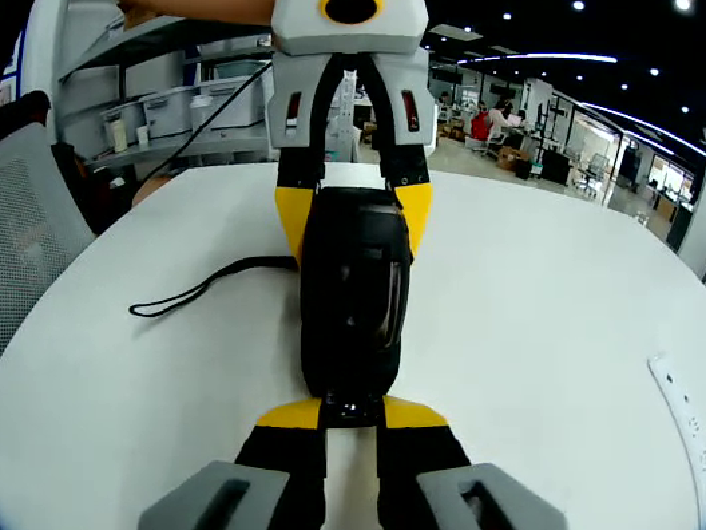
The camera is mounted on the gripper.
Depth comparison between the spot at pixel (221, 198) and the spot at pixel (480, 98): which is farther?
the spot at pixel (480, 98)
distance camera the spot at pixel (479, 354)
159 mm
Estimate how far the spot at pixel (559, 129) lies from the spot at pixel (479, 354) in the physical scene.
6087 mm
